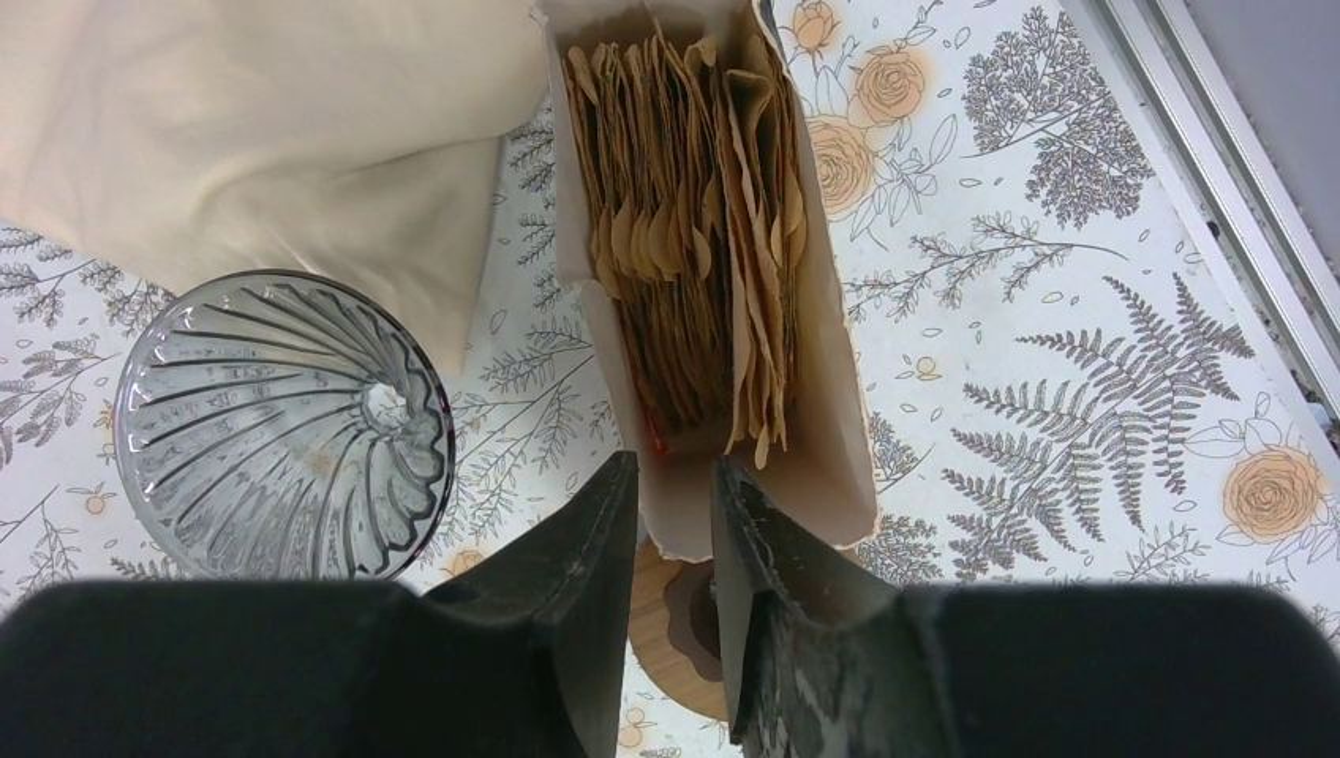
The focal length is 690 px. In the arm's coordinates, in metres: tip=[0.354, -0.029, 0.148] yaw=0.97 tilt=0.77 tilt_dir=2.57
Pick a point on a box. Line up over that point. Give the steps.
Box: pixel (816, 477)
Going straight down, the gripper lands at: (679, 436)
Offset right in the picture ≈ 0.036 m
Offset up in the picture ≈ -0.009 m
Picture right, in the arm's axes = (cos(yaw), sin(yaw)) = (cos(0.97), sin(0.97)) = (0.565, 0.825)
Picture up, in the arm's axes = (-sin(yaw), cos(yaw)) = (-0.825, 0.565)
Move = offset right * picture right + offset up * picture up = 0.036 * (0.565, 0.825) + (-0.009) * (-0.825, 0.565) = (0.028, 0.025) m
New position = tip + move = (0.354, -0.029) + (0.028, 0.025) = (0.382, -0.004) m
Distance to move = sqrt(0.028^2 + 0.025^2) = 0.038 m
Lined up to begin with (within 0.02 m)? 0.038 >= 0.02, so no
